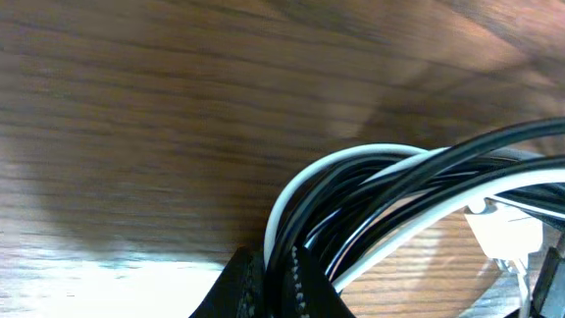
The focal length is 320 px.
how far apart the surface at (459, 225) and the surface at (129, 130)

0.114 meters

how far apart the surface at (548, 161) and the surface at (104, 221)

0.121 meters

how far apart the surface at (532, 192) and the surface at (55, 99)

0.132 meters

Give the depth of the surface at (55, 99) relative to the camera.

0.069 meters

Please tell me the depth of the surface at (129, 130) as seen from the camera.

0.076 meters

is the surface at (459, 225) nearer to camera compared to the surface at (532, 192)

No

